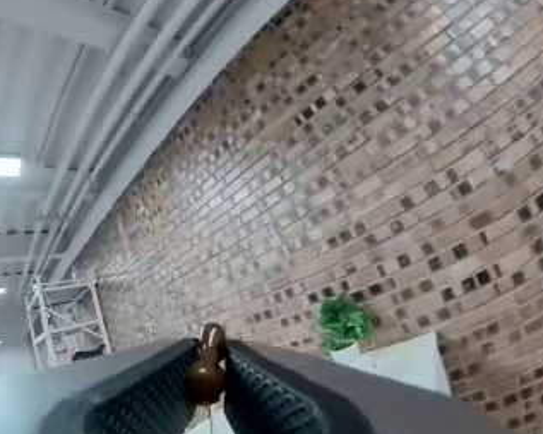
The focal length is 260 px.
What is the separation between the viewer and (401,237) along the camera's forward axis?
961 mm

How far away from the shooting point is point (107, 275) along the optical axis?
219.1 cm

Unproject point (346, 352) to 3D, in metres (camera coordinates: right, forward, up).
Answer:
(0.284, 0.883, -0.480)

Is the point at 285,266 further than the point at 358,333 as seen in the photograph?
Yes

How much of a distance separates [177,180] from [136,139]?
2.264 feet

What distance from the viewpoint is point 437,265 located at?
89.3 centimetres

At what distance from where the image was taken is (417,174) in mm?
929

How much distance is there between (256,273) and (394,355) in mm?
717

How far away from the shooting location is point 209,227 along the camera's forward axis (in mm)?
1463

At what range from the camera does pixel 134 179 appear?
1.898 meters

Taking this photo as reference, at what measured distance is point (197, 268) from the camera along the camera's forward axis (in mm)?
1514

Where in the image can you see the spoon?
[209, 373]

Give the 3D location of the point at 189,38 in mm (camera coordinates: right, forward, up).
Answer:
(-422, 1238, 1013)

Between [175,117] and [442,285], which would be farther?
[175,117]

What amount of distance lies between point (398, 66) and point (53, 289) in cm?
315.3

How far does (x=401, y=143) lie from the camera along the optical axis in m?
0.954

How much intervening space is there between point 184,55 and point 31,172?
1855 mm

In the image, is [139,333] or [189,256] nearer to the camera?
[189,256]
